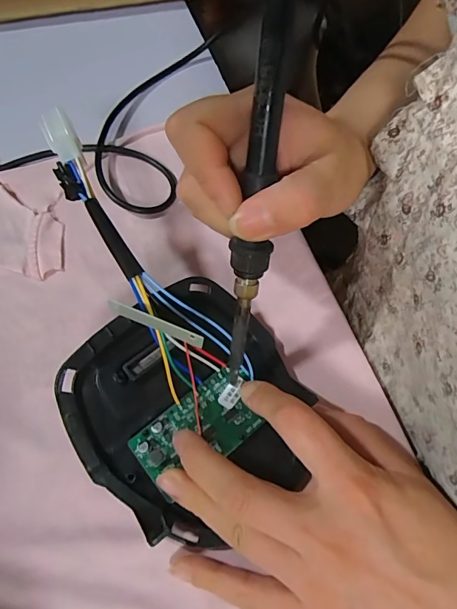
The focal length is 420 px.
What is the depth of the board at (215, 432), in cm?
24.0
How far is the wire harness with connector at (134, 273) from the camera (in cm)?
23.4
